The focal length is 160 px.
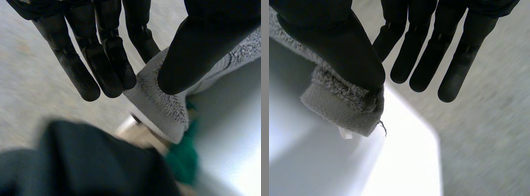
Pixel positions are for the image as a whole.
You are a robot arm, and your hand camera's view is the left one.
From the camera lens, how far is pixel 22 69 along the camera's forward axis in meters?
0.490

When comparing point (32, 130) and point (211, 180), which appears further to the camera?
point (32, 130)

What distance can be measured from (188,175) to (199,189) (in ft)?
0.068

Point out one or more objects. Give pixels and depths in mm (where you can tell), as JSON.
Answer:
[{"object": "green cloth", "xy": [183, 157], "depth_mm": 234}, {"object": "black cloth", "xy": [94, 164]}]

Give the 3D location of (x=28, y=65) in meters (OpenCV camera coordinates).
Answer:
(-0.317, -0.106, 0.493)

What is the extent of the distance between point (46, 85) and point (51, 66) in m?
0.065

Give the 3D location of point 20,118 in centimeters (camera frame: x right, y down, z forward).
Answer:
(-34.9, 6.1, 50.0)

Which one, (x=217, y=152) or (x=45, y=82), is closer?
(x=217, y=152)

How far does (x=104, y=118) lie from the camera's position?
0.585m

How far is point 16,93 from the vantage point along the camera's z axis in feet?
1.608

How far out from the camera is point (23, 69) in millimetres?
490

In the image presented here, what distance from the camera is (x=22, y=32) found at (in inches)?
18.91

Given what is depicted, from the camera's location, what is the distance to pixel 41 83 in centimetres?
50.9

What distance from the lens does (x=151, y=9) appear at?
0.599 meters

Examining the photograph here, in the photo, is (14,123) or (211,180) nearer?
(211,180)

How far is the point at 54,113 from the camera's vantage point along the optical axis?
52.9 centimetres

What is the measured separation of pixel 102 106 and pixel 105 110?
17 millimetres

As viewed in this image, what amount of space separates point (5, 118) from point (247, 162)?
60.7 cm
